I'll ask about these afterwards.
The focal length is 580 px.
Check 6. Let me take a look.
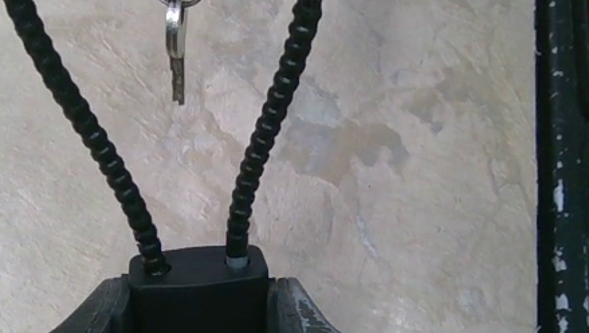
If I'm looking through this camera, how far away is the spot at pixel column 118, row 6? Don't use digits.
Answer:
twenty-four centimetres
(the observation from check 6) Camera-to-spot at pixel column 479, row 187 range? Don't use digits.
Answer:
twenty-two centimetres
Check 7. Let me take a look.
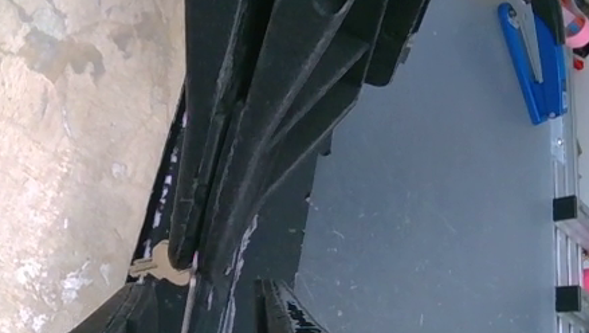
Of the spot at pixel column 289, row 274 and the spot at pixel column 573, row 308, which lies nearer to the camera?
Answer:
the spot at pixel column 289, row 274
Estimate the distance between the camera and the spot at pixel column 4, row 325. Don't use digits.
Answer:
twenty-five centimetres
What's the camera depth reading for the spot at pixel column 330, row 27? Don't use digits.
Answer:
thirteen centimetres
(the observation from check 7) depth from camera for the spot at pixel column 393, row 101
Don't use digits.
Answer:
fifty-three centimetres
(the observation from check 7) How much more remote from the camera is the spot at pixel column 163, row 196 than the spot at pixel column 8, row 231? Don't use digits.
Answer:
seven centimetres
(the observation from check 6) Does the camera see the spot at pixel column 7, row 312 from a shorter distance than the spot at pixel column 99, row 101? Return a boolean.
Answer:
true
